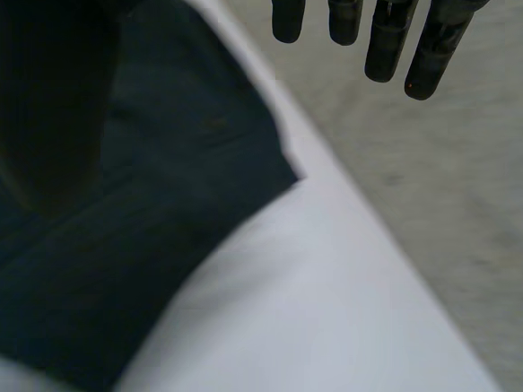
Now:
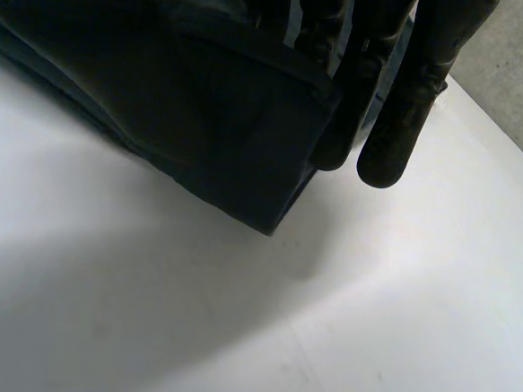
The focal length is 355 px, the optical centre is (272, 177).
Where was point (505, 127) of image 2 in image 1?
[359, 189]
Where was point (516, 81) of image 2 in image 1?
[366, 155]
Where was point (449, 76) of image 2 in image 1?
[322, 145]
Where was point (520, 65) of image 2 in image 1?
[369, 144]
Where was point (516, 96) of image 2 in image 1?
[366, 167]
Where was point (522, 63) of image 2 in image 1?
[370, 142]
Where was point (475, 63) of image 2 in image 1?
[340, 137]
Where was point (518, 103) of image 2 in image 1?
[367, 172]
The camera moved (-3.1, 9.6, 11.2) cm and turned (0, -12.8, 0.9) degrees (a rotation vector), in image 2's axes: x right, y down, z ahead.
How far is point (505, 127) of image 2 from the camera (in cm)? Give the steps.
Match in image 1: (359, 189)
Lens distortion: small
Without the rotation = (359, 189) rotated by (0, 12.8, -0.9) degrees = (450, 188)
Parallax in y = 188 − 127 = 61 px
Pixels from centre = 188 − 177 = 11 px
Depth = (focal length × move down − pixels from centre × move ahead) ÷ parallax = (355 × 9.6 − 11 × 11.2) ÷ 61 = (3408 − 123.2) ÷ 61 = 3284.8 ÷ 61 = 53.8 cm
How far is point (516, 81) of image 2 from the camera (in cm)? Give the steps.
Match in image 1: (366, 155)
Lens distortion: small
Without the rotation = (366, 155) rotated by (0, 12.8, -0.9) degrees = (457, 151)
Parallax in y = 151 − 81 = 70 px
Pixels from centre = 151 − 177 = -26 px
Depth = (focal length × move down − pixels from centre × move ahead) ÷ parallax = (355 × 9.6 − (-26) × 11.2) ÷ 70 = (3408 − (-291.2)) ÷ 70 = 3699.2 ÷ 70 = 52.8 cm
